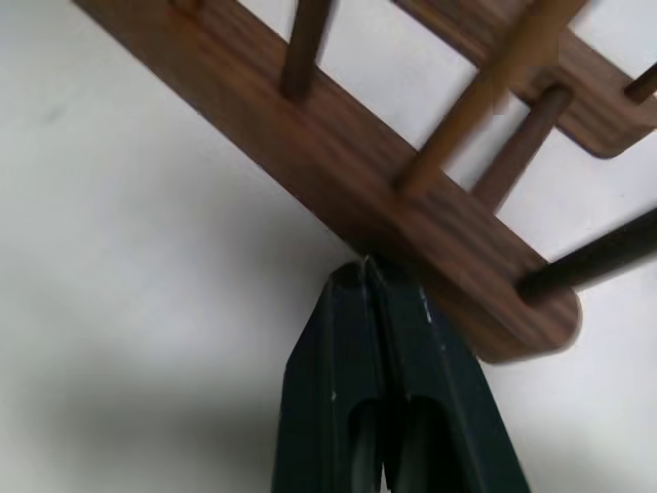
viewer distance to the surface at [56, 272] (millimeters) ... 92
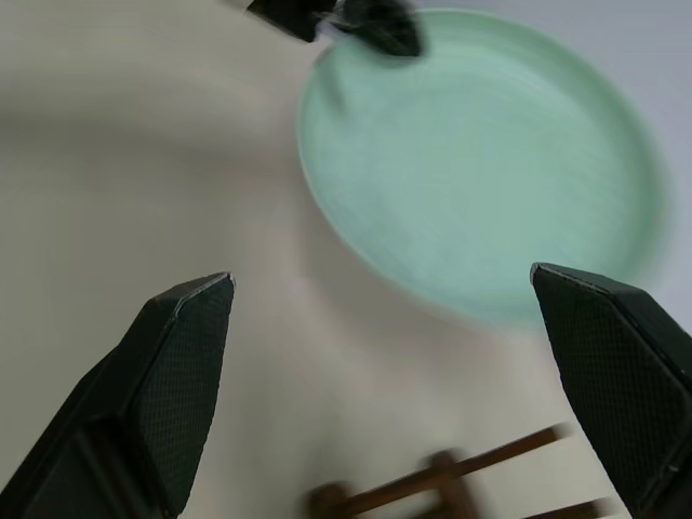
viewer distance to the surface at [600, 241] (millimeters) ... 218
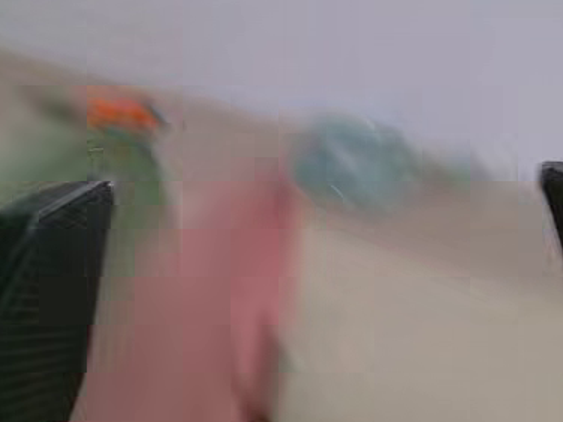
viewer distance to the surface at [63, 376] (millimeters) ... 78
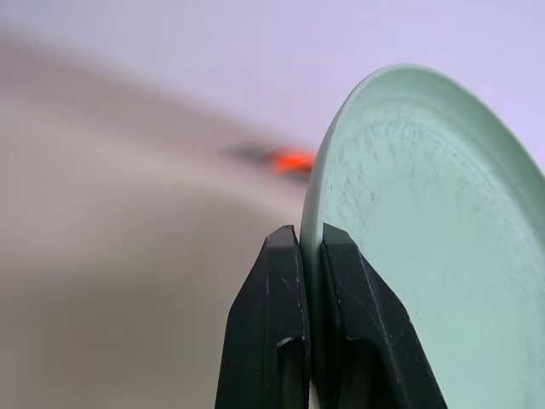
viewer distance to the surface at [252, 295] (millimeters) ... 69
